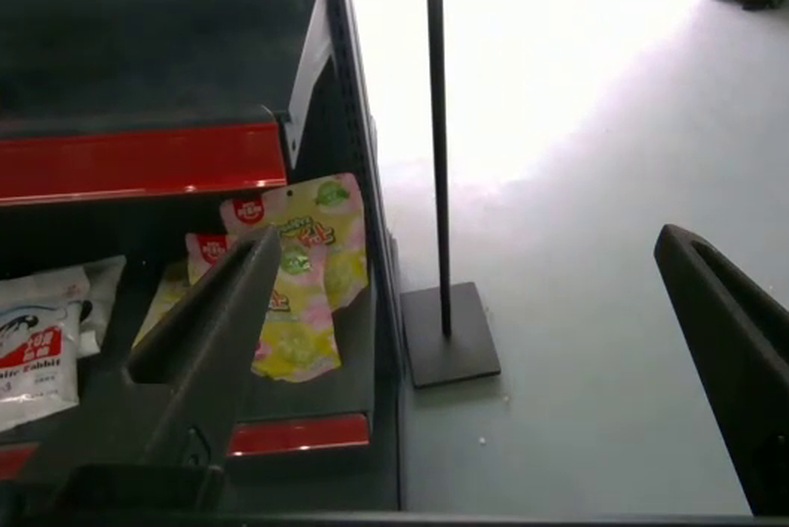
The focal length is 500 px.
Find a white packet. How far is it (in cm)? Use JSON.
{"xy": [27, 378], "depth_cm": 63.7}
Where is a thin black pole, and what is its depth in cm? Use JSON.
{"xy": [437, 144], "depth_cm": 85.3}
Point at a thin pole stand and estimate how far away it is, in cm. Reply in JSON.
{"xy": [451, 347], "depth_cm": 120.9}
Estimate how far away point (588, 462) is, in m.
1.099
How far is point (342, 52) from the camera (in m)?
0.574
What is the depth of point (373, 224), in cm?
77.9
